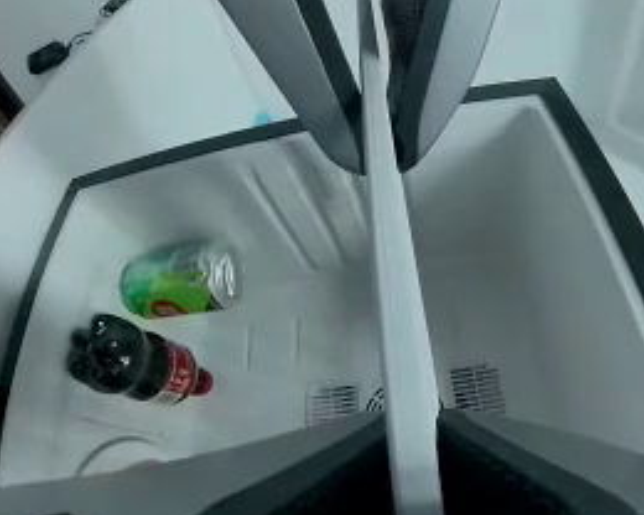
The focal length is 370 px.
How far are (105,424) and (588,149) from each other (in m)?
0.433

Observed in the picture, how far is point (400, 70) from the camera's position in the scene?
0.378ft

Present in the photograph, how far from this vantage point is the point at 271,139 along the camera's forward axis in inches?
11.44

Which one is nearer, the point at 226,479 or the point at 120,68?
the point at 226,479

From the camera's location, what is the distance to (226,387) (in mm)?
363

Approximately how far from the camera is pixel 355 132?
0.396ft

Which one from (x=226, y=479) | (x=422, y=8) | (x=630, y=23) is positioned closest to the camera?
(x=226, y=479)

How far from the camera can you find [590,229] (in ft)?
0.584

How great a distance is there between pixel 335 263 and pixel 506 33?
29.38 inches

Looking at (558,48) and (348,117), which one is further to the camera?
(558,48)

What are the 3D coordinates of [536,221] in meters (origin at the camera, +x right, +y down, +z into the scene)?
(0.164, -0.027, 0.256)

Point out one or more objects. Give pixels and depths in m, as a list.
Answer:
- shelf (392, 266): 0.098 m
- green can (179, 278): 0.340 m
- dark bottle (127, 362): 0.299 m

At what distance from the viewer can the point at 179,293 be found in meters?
0.342

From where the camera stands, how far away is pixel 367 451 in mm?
82

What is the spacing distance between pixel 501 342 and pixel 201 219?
0.962 feet

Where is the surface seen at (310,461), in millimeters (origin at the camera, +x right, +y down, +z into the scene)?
(-4, 43, 77)

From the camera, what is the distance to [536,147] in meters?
0.231

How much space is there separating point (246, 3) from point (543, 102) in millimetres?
219
